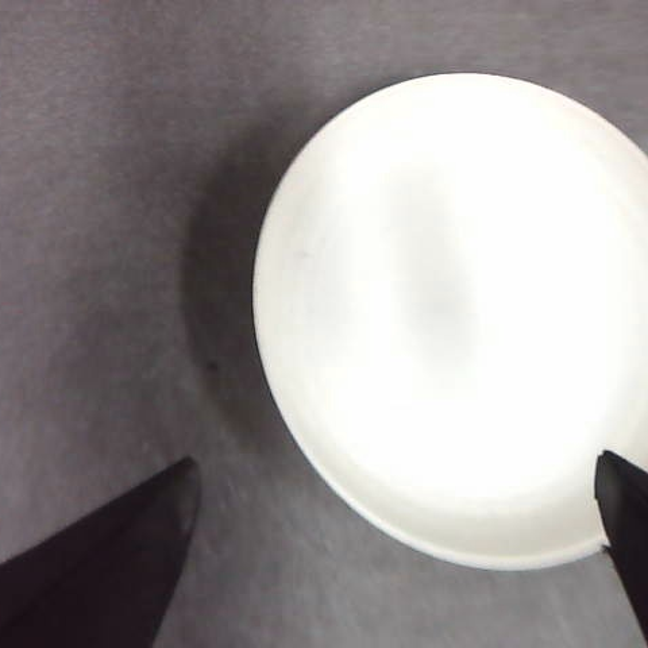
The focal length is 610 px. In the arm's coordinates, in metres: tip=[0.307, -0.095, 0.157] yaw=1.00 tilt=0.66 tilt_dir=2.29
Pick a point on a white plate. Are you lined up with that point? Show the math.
White plate: at (485, 317)
Going straight down, the gripper lands at: (341, 484)
Error right in the image ≈ 0.065 m
Error up in the image ≈ 0.073 m
Image right, in the arm's axes = (cos(yaw), sin(yaw)) = (cos(1.00), sin(1.00)) = (0.540, 0.841)
Image up, in the arm's axes = (-sin(yaw), cos(yaw)) = (-0.841, 0.540)
Move = error right · image right + error up · image up = 0.065 · (0.540, 0.841) + 0.073 · (-0.841, 0.540) = (-0.026, 0.094) m
Goal = tip + move = (0.307, -0.095) + (-0.026, 0.094) = (0.281, -0.001) m
Length of the move = √((-0.026)² + 0.094²) = 0.098 m
Lined up (within 0.02 m)? 0.098 ≥ 0.02, so no
